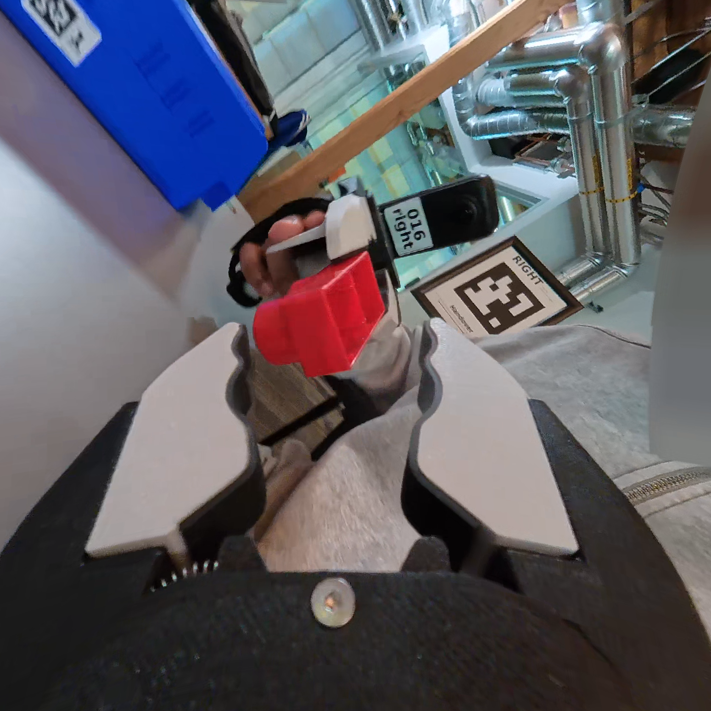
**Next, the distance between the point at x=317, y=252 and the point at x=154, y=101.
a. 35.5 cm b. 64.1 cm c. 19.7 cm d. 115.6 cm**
c.

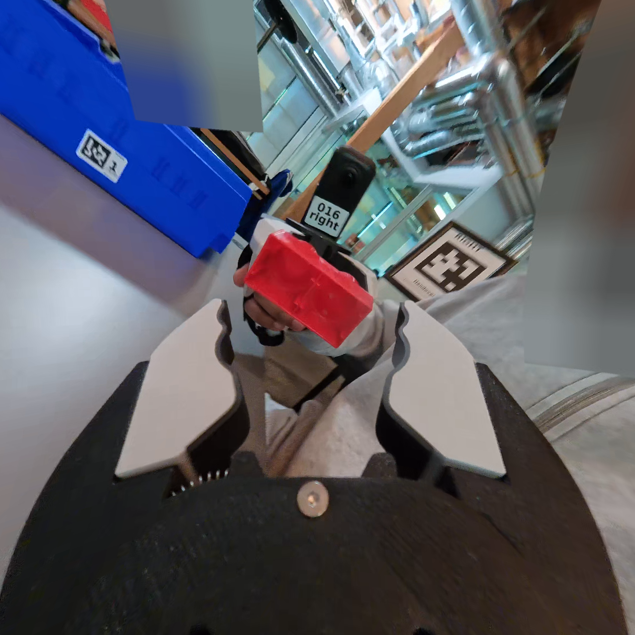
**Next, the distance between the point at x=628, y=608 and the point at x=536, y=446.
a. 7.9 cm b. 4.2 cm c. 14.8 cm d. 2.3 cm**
c.

